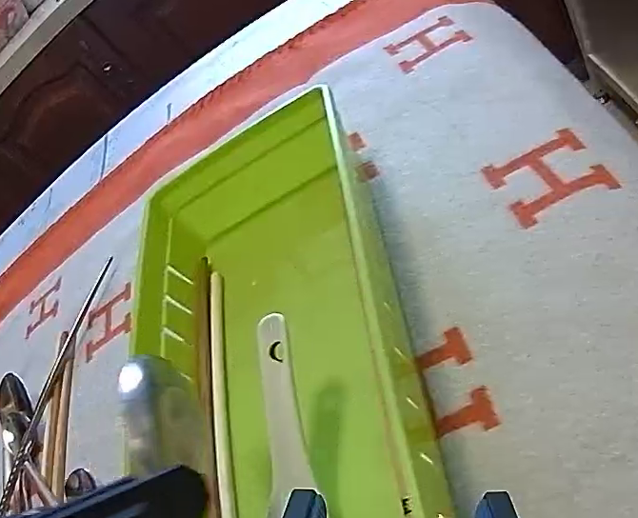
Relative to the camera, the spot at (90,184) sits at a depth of 21.0 inches.
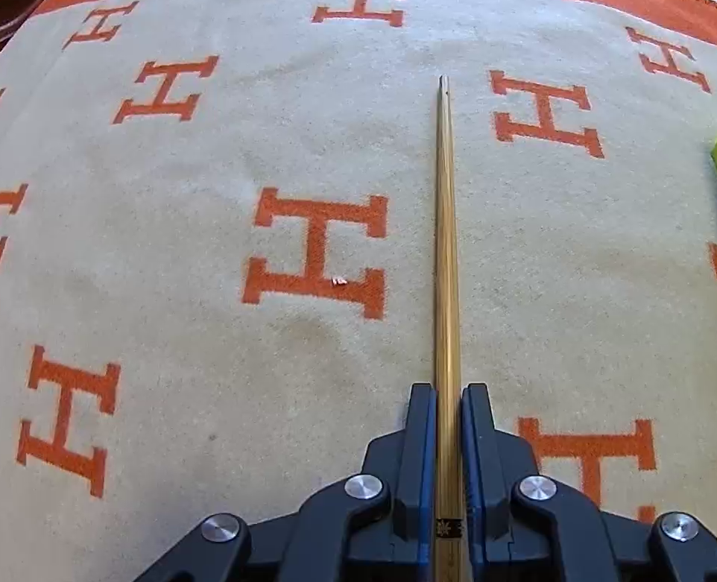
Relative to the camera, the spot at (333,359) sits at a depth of 5.4 inches.
